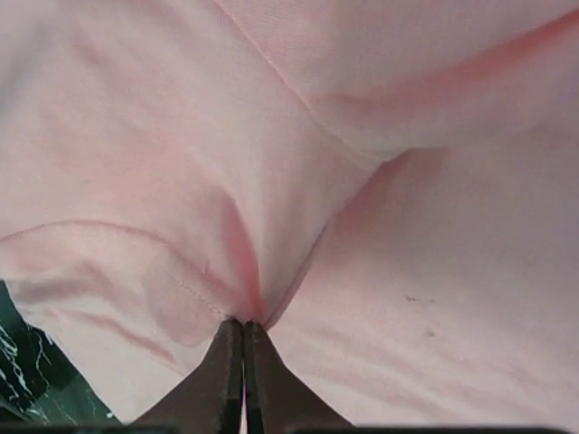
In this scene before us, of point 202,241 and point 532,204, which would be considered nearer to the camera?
point 532,204

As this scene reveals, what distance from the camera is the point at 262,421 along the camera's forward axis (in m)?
0.076

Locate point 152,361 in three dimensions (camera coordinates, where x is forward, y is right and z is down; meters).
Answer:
(0.260, -0.070, 0.074)

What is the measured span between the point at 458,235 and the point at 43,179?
0.155 metres

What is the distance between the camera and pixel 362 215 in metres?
0.149

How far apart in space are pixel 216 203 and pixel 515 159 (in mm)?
89

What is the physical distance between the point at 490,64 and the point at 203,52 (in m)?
0.073

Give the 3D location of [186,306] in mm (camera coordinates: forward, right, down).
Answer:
(202, -41, 35)

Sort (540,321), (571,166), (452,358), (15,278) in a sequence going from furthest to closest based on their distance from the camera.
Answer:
(15,278), (452,358), (540,321), (571,166)

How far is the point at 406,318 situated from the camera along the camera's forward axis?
161mm

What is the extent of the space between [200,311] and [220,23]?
0.108 metres

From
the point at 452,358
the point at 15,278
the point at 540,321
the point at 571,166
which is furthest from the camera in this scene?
the point at 15,278

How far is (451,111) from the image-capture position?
119 mm

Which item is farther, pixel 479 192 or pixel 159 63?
pixel 159 63

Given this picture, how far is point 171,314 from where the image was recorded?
20.9 cm

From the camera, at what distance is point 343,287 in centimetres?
16.7

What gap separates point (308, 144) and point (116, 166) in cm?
7.9

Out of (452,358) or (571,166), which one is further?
(452,358)

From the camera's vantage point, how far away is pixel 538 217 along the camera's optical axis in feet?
0.409

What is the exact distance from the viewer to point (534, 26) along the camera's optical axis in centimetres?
10.5

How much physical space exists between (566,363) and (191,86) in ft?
0.421

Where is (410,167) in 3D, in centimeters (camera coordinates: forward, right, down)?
(13.4, 3.0, -1.2)

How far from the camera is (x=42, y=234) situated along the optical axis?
0.220 m
